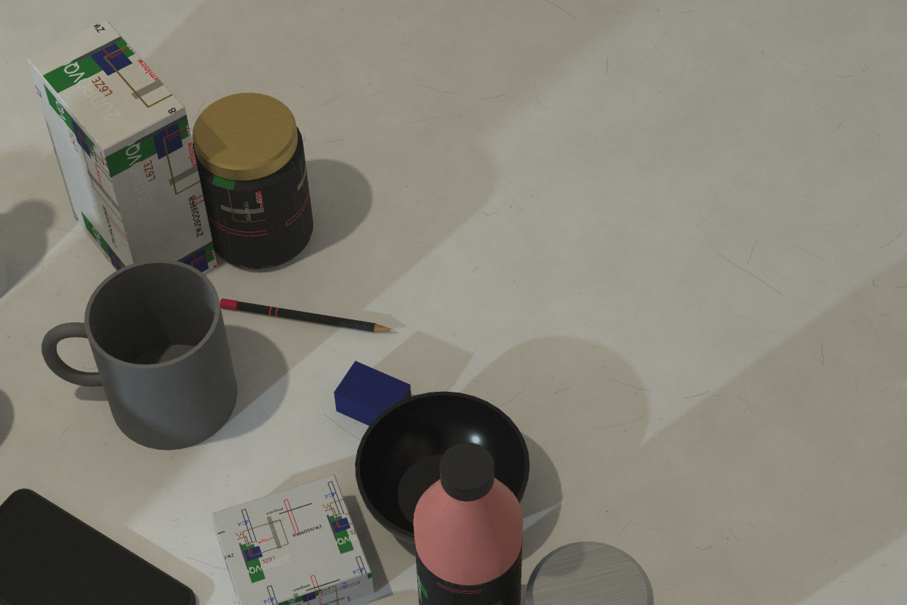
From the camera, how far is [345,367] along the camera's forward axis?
4.083 feet

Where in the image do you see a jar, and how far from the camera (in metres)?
[253,180], 1.218 metres

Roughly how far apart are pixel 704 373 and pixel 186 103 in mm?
470

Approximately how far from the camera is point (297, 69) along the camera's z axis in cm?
141.8

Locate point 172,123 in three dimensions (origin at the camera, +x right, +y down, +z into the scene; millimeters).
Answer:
(-186, -118, 1163)

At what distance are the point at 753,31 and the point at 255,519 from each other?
59.9 cm

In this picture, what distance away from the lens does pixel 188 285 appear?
1.191 metres

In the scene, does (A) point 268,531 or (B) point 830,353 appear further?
(B) point 830,353

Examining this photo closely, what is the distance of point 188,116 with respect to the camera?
139.0cm

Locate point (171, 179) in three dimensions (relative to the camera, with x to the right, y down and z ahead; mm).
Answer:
(-192, -84, 1201)

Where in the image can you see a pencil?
[302,316]

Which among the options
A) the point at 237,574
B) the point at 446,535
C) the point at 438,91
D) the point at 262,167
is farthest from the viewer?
the point at 438,91

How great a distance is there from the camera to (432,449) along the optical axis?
119.5 centimetres

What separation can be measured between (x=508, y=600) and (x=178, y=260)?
379 mm

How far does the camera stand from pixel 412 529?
1157mm

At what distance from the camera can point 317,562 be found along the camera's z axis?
111.9 cm

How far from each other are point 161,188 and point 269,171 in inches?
2.95

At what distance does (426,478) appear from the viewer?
1.184 m

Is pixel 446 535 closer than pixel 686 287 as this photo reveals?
Yes
